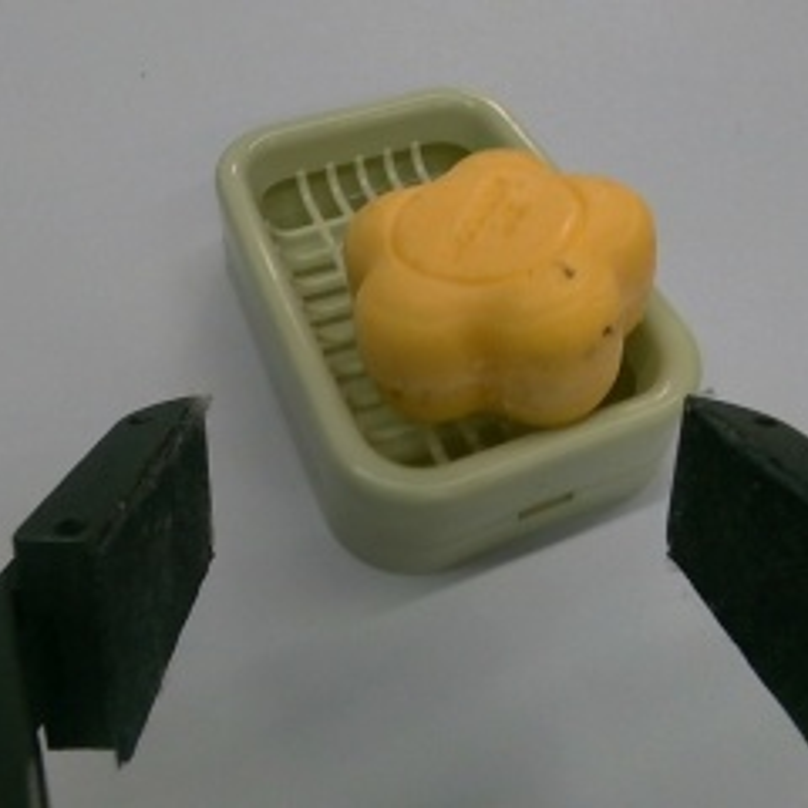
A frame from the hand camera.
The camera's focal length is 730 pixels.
What's the grasp width for the yellow flower-shaped soap bar at pixel (499,257)?
=> 2 inches
Estimate the distance from the camera to the pale green slotted soap dish at pixel (435,493).
=> 5 inches
